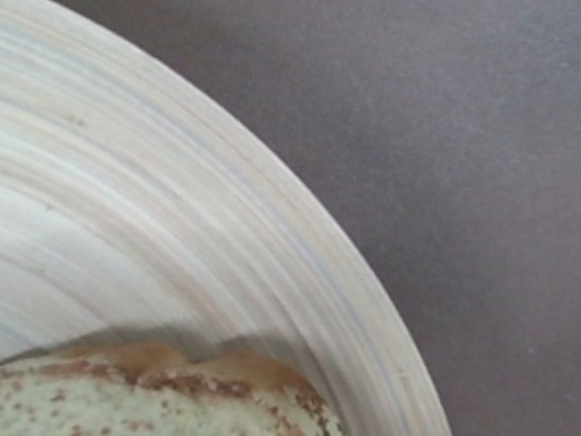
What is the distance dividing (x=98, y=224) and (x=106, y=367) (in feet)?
0.109

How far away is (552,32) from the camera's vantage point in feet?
0.664

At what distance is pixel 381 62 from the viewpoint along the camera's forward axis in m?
0.204

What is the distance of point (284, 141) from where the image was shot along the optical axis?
0.205m

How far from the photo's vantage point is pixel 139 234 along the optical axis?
17.8cm

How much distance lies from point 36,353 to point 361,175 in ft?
0.303

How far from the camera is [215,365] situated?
0.166 meters

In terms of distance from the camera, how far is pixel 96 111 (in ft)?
0.557

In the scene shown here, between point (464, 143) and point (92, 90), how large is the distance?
0.094 m

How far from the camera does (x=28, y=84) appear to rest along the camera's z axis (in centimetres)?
17.0

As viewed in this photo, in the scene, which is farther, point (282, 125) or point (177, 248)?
point (282, 125)

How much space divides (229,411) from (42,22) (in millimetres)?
87

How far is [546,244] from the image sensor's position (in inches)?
7.97

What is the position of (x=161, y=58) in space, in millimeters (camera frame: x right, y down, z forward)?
(-32, -40, 206)

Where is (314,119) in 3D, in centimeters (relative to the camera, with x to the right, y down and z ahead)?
(0.7, -2.5, 20.5)

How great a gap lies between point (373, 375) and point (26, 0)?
0.104 m

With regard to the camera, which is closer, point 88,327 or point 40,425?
point 40,425

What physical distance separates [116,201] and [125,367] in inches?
1.46

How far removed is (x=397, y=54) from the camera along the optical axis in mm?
204

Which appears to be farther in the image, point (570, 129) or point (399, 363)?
point (570, 129)

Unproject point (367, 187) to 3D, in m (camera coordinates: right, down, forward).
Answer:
(0.021, -0.008, 0.204)
